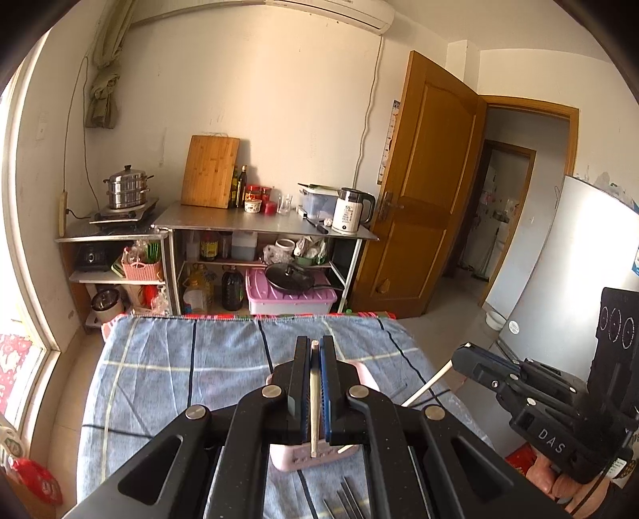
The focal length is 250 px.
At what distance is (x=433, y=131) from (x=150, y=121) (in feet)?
5.842

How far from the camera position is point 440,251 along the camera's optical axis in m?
1.753

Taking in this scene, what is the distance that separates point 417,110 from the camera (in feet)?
3.698

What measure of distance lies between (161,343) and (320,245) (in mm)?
1316

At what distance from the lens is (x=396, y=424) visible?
6.3cm

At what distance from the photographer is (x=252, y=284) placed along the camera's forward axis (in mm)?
1452

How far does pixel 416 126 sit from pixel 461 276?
2.688 metres

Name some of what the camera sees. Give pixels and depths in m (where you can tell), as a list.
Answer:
- dark chopsticks [345, 501]
- pale chopstick [315, 399]
- pink holder [297, 458]: 0.286 m
- tabletop [159, 359]: 0.414 m
- bottles [239, 185]: 1.380 m

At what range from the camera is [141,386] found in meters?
0.344

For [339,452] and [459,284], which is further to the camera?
[459,284]

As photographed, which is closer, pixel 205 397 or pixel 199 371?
pixel 205 397

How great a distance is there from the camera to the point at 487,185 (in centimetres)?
268.2

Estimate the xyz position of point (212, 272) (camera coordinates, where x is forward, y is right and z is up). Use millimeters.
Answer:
(1577, -715, 51)

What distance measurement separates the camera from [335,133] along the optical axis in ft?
4.698

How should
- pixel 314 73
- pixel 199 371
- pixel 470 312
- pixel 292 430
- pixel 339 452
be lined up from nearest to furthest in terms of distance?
pixel 292 430
pixel 339 452
pixel 199 371
pixel 314 73
pixel 470 312

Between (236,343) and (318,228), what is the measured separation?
91.2cm

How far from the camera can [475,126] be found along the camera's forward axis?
1.250 meters

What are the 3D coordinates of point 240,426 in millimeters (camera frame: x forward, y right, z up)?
(62, -23, -44)
